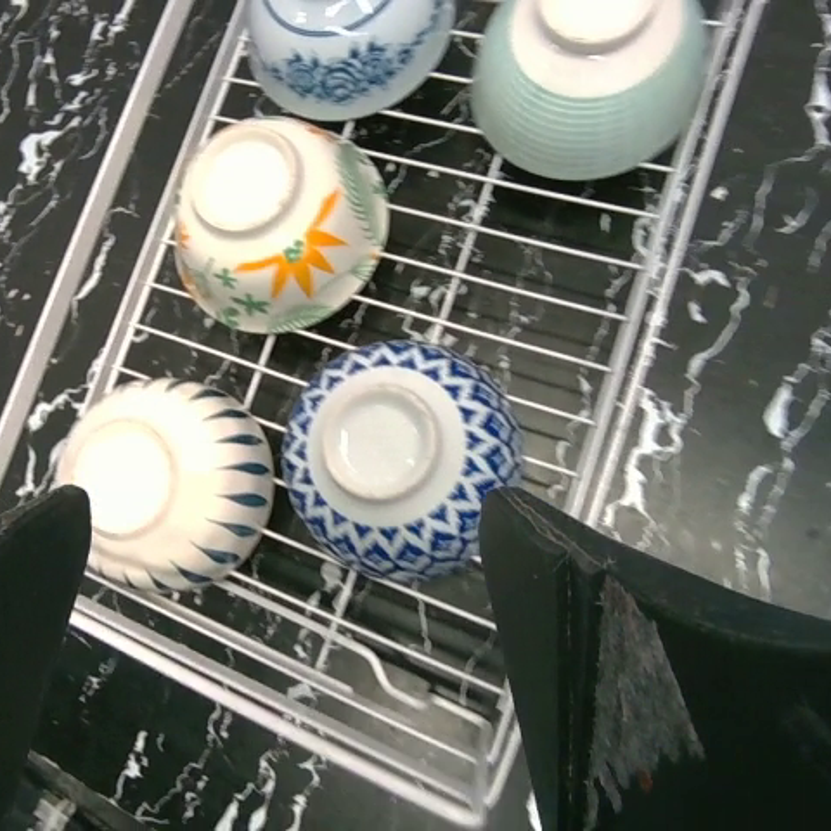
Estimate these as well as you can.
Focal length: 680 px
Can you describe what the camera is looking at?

Several patterned bowls are resting upside down on a white wire rack. The rack sits on a black surface with white marble-like veins. Dark gripper fingers reach in from the lower corners of the view.

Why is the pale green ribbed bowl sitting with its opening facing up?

It isn't; the pale green ribbed bowl is upside down, with its base facing up.

quick check: the zigzag bowl @ 399,454 left or right of the tool tip

right

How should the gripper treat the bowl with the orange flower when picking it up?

Grip it gently, as it may be breakable.

How far is it, along the gripper's heading, from the fingertips to the zigzag bowl @ 399,454? Report lengths in millimetres. Leave out the unit.

85

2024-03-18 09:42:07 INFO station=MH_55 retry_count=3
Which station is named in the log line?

The station named in the log line is MH_55.

tool tip to the cream bowl @ 165,480, distance please
Report lengths in millimetres. Leave out the unit.

171

